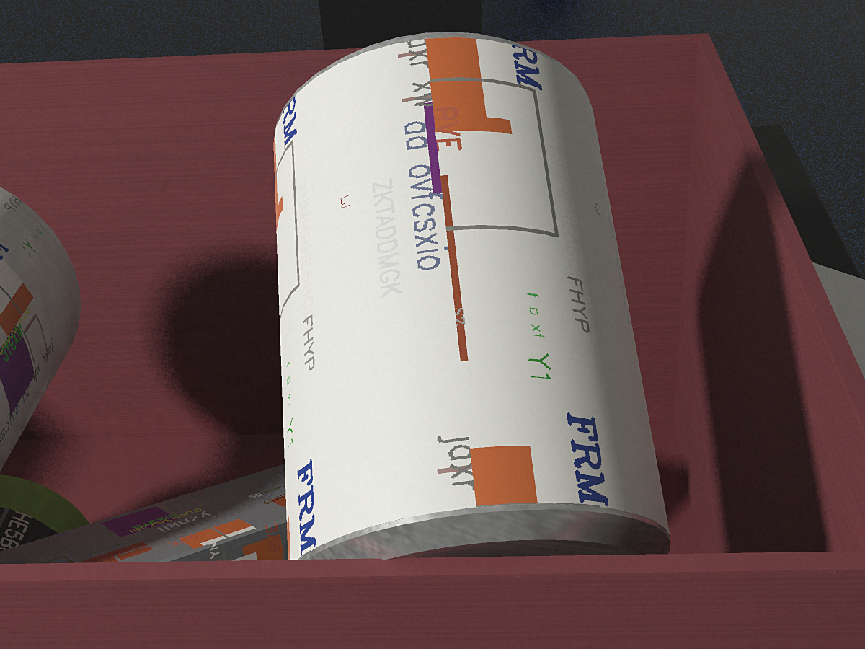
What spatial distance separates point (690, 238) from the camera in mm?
443

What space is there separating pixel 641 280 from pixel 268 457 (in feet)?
0.556

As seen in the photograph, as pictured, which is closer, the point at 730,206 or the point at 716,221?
the point at 730,206

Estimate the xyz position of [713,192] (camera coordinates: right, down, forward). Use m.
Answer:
(0.091, -0.043, 0.389)

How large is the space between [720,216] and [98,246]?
237 millimetres

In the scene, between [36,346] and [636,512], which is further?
[36,346]

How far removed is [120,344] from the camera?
19.37 inches

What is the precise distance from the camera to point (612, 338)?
231 mm

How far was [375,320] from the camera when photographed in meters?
0.222

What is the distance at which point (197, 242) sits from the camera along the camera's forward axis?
0.465 metres

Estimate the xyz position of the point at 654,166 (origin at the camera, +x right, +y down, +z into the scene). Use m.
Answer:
(0.081, -0.058, 0.440)

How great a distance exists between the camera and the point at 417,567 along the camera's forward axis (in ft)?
0.674

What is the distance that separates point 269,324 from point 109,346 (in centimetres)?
6.8

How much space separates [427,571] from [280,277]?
7.9cm

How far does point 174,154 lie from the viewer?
445 mm

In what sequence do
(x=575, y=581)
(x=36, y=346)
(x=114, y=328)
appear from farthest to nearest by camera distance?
(x=114, y=328) > (x=36, y=346) > (x=575, y=581)

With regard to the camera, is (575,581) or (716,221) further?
(716,221)

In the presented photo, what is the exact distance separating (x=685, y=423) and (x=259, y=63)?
0.692 feet

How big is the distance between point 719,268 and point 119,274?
0.233 m

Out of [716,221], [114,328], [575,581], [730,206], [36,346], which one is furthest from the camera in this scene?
[114,328]

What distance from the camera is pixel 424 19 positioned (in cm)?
241.3

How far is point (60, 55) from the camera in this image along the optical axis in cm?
287.7

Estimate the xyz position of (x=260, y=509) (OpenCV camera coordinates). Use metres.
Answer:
(-0.050, 0.053, 0.347)
